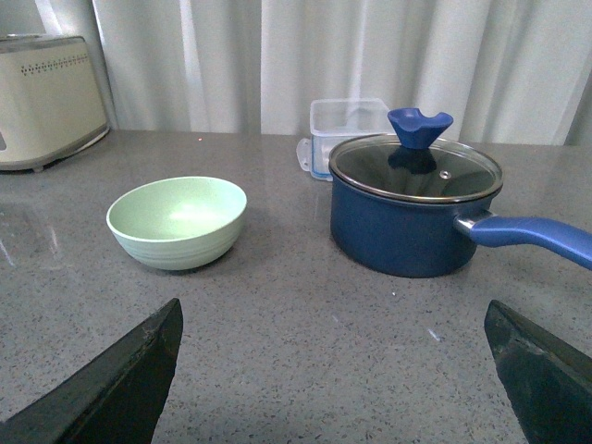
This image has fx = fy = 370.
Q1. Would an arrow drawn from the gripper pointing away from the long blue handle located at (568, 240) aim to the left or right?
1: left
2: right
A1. 1: left

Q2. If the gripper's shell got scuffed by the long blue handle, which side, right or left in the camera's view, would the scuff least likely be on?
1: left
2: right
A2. 1: left

